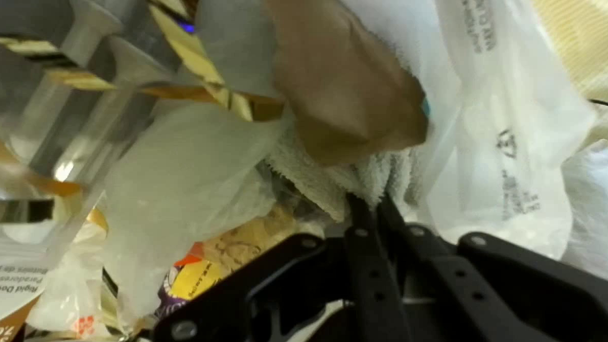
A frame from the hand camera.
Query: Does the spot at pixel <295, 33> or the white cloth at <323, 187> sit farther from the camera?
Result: the white cloth at <323, 187>
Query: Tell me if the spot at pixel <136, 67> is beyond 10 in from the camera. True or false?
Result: false
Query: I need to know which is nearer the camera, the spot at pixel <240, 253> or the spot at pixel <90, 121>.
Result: the spot at pixel <90, 121>
